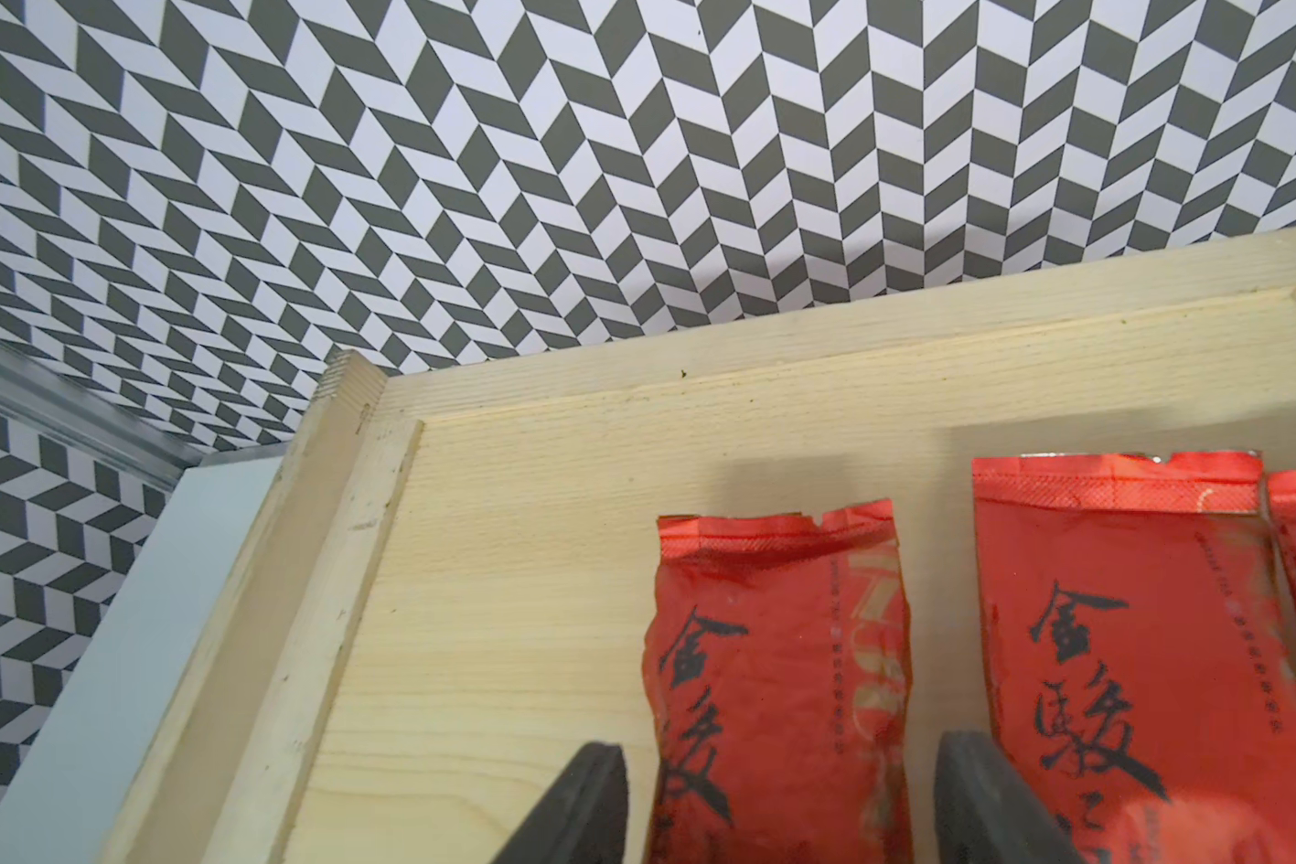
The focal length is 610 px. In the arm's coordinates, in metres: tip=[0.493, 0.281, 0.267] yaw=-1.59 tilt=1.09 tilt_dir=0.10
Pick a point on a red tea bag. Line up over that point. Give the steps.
Red tea bag: pixel (779, 640)
Where the gripper would land: (738, 754)
Error right in the picture ≈ 0.007 m
Error up in the picture ≈ 0.016 m
Picture right, in the arm's axes = (cos(yaw), sin(yaw)) = (cos(-1.59), sin(-1.59)) = (-0.019, -1.000)
Picture up, in the arm's axes = (-sin(yaw), cos(yaw)) = (1.000, -0.019)
Move = error right × picture right + error up × picture up = 0.007 × (-0.019, -1.000) + 0.016 × (1.000, -0.019) = (0.016, -0.007) m
Target = tip + move = (0.493, 0.281) + (0.016, -0.007) = (0.509, 0.274) m
Distance to move = √(0.016² + (-0.007)²) = 0.017 m
Already lined up (within 0.02 m)? 0.017 < 0.02, so yes
